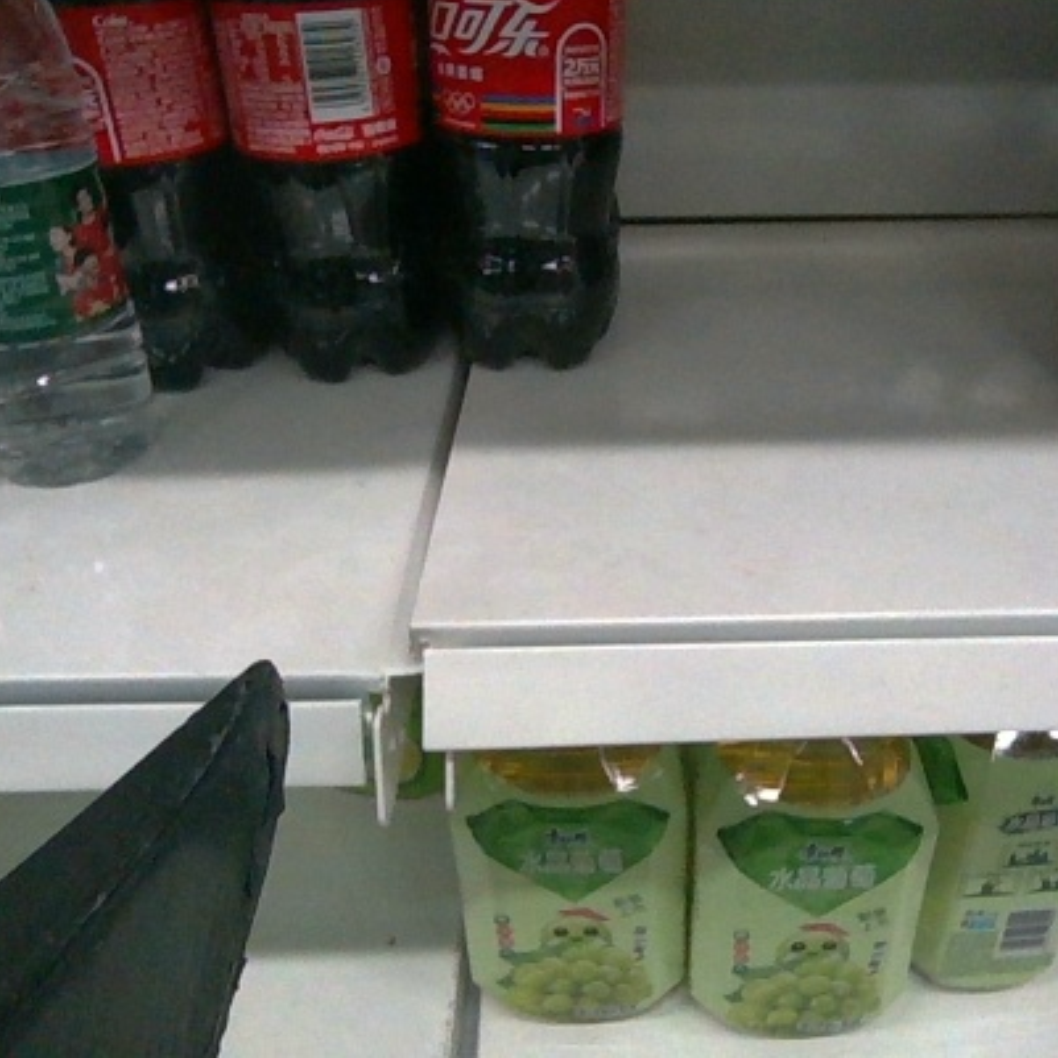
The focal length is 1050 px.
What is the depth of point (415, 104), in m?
0.431
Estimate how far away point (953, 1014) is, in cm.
44.9
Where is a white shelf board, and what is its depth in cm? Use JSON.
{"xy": [824, 502], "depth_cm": 37.1}
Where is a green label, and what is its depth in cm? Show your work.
Location: (27, 259)
Edges: (12, 185), (40, 338)
Apparent span = √((40 − 12)² + (338 − 185)²) = 156 px
Real span ≈ 5.3 cm
Distance = focal length × real span / apparent span = 1050 × 5.3 / 156 = 35.7 cm
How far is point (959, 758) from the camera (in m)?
0.378
